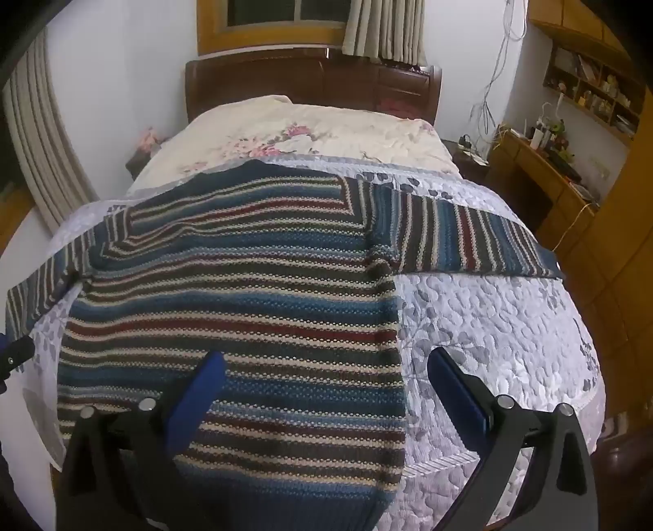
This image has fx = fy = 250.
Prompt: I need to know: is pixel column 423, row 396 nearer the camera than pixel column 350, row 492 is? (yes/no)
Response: no

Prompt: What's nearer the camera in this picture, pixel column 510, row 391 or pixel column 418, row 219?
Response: It's pixel column 510, row 391.

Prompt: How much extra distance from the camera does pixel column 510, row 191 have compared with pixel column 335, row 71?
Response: 33.9 centimetres, approximately.

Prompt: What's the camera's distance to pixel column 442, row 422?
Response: Roughly 22.8 centimetres from the viewpoint.

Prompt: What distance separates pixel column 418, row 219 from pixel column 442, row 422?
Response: The distance is about 30.7 centimetres.

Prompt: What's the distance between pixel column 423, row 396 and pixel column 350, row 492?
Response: About 13.6 centimetres, straight-line.

